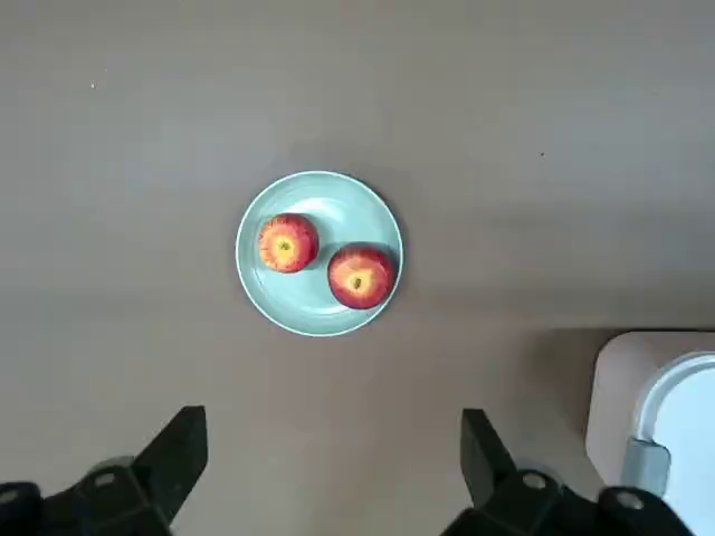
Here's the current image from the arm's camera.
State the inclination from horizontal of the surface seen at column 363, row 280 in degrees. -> 3°.
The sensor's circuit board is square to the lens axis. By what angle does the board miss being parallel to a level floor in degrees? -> 10°.
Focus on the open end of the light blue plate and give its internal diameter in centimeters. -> 19 centimeters.
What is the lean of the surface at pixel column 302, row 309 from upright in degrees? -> 77°.
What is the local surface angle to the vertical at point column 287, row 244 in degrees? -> 87°.
